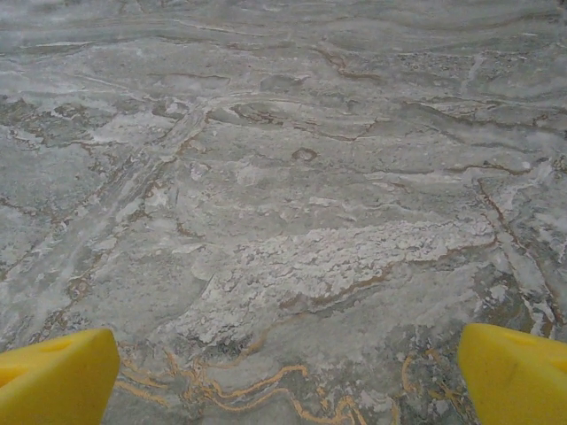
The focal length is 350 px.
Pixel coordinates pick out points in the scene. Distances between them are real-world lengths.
Between the point at column 234, row 61 and the point at column 10, row 206, the distance is 18.1 cm.
Going straight from the point at column 112, row 48 to the point at column 520, row 144 covers 31.4 cm.
From the look of it, the point at column 321, row 140 is 21.1 cm from the camera.
In terms of distance to the camera, between the point at column 10, row 206 and the point at column 112, row 48 the larger belongs to the point at column 112, row 48.
From the camera's viewpoint, the closer of the point at column 306, row 258 and the point at column 520, row 144 is the point at column 306, row 258.
As the crow flies, the point at column 321, row 140 to the point at column 504, row 336 is 15.2 cm.
